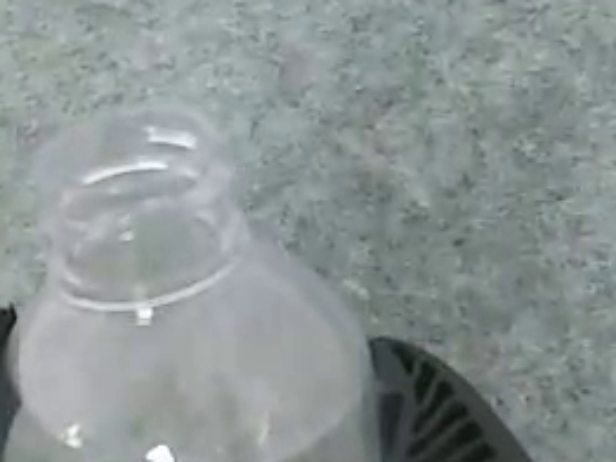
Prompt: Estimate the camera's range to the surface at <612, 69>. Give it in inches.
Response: Approximately 11 inches

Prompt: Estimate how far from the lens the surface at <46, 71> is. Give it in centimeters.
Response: Approximately 29 centimeters

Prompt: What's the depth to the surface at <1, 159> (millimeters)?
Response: Approximately 279 millimeters

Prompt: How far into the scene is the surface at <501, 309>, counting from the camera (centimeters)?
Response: Approximately 25 centimeters

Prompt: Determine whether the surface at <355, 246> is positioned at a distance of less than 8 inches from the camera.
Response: No

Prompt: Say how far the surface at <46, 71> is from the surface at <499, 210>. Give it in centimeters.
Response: Approximately 13 centimeters

